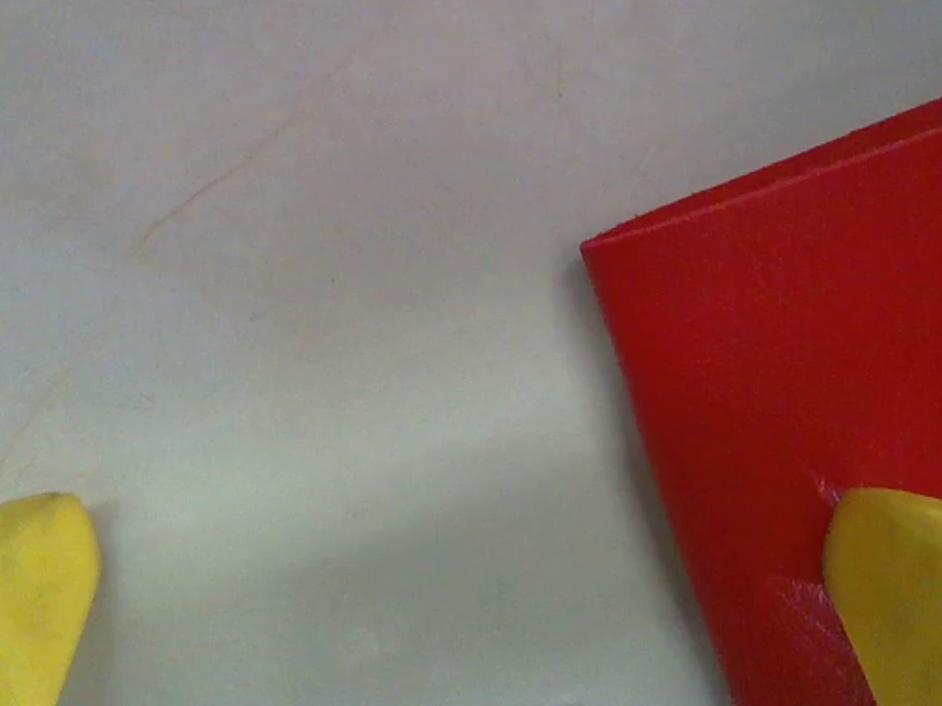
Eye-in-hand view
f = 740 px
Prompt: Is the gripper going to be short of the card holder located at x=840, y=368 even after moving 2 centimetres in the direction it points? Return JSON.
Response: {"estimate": false}

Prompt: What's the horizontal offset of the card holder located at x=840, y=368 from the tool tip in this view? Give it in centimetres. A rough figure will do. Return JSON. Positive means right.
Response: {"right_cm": 5}

